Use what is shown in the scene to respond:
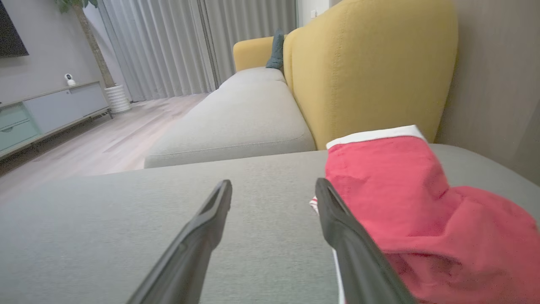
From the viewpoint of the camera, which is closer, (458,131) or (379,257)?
(379,257)

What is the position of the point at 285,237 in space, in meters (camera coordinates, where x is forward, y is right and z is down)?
(0.245, 0.018, 0.081)

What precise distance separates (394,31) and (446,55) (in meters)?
0.137

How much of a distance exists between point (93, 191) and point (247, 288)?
0.396m

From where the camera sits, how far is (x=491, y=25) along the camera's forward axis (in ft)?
1.262

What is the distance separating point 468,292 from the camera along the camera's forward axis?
13.2 cm

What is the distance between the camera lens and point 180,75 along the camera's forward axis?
356.9 centimetres

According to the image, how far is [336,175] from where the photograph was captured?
8.08 inches

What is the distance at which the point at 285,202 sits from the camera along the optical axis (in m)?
0.297

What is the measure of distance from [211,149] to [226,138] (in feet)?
0.190

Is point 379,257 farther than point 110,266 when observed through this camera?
No

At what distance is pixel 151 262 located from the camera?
0.239 meters

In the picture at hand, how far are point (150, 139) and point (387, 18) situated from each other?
1904 millimetres

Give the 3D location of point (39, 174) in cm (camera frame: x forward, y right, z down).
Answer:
(147.9, -173.3, 4.2)

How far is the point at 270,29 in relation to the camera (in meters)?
3.244

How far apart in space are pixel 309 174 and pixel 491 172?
12.02 inches

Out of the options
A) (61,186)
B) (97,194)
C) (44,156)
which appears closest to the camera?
(97,194)

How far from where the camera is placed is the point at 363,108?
1.663 ft

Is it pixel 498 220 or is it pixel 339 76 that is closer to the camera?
pixel 498 220

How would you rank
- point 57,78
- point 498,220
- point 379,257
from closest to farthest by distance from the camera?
point 379,257 < point 498,220 < point 57,78

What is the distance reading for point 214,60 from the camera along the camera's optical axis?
346.1 cm

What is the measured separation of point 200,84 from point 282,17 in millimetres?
1725

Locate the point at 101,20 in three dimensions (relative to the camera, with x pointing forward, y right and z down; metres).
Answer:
(3.044, -2.594, -2.282)
